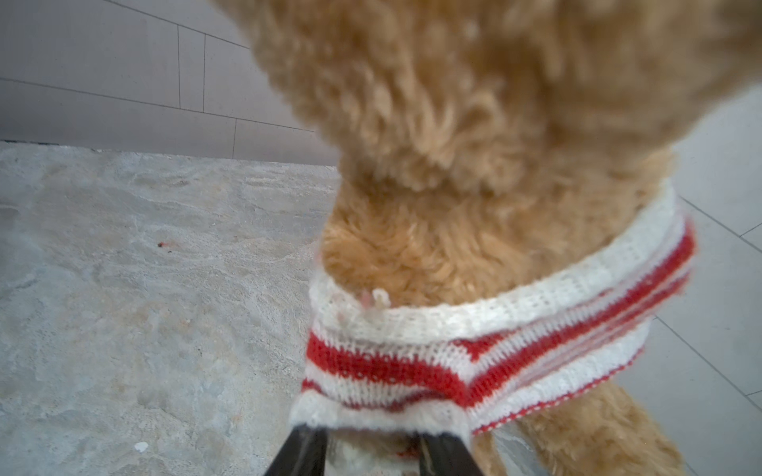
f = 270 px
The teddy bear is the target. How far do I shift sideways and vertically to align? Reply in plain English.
Move 43 millimetres to the right and 53 millimetres up to align with the teddy bear.
